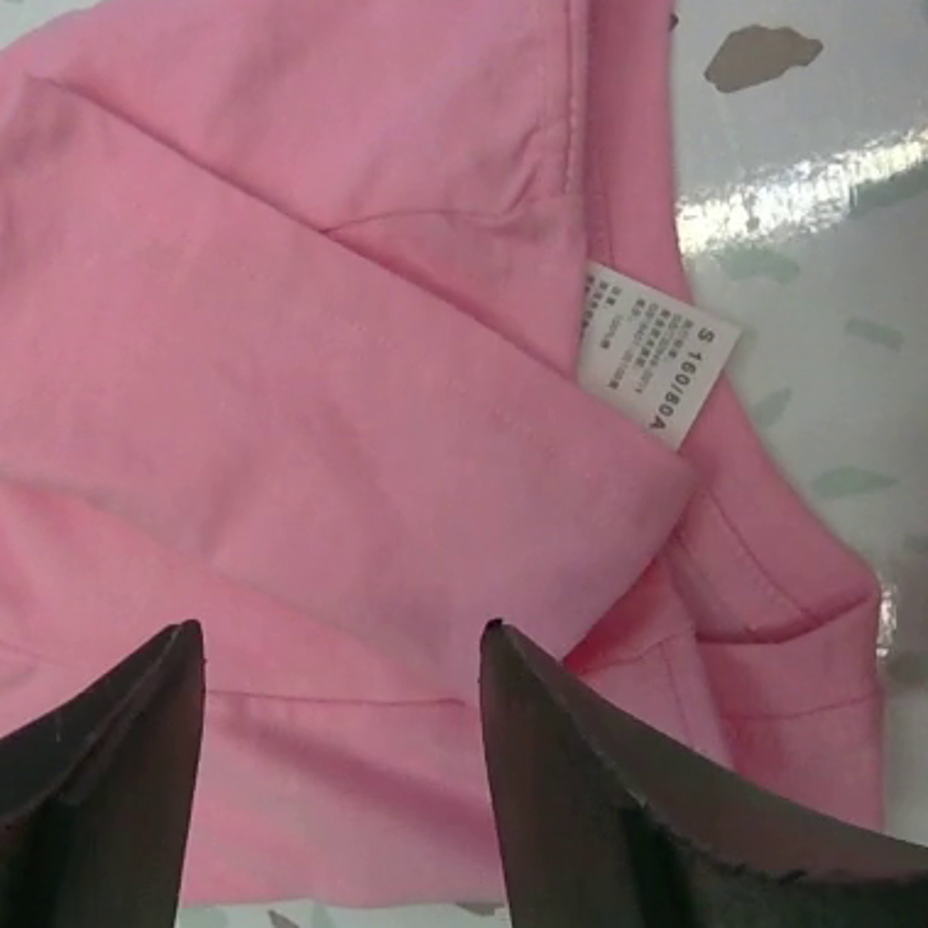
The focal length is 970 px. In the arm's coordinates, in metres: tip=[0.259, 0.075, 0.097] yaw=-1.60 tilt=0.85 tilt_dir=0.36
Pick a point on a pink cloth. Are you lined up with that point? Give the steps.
Pink cloth: at (184, 319)
Going straight down, the gripper lands at: (481, 572)
Error right in the image: about -0.077 m
Error up in the image: about 0.061 m
Image right, in the arm's axes = (cos(yaw), sin(yaw)) = (cos(-1.60), sin(-1.60)) = (-0.029, -1.000)
Image up, in the arm's axes = (-sin(yaw), cos(yaw)) = (1.000, -0.029)
Move = error right * image right + error up * image up = -0.077 * (-0.029, -1.000) + 0.061 * (1.000, -0.029) = (0.063, 0.075) m
Goal = tip + move = (0.259, 0.075) + (0.063, 0.075) = (0.322, 0.150) m
Length of the move = sqrt(0.063^2 + 0.075^2) = 0.098 m
Lined up (within 0.02 m)? 0.098 >= 0.02, so no
